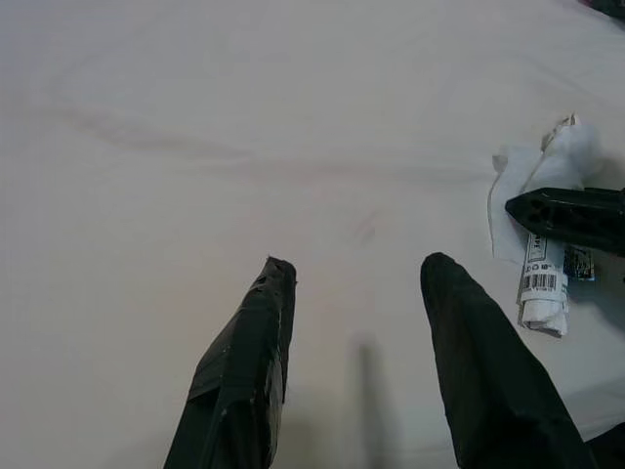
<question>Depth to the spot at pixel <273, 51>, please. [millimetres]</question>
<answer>Its depth is about 308 millimetres.</answer>
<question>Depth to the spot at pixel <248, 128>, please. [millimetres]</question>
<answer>Its depth is about 257 millimetres.</answer>
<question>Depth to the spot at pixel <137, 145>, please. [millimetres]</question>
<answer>Its depth is about 258 millimetres.</answer>
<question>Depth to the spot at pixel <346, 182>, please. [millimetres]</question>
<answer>Its depth is about 226 millimetres.</answer>
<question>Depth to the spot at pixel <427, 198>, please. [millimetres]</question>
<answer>Its depth is about 217 millimetres.</answer>
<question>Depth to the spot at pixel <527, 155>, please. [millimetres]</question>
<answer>Its depth is about 229 millimetres.</answer>
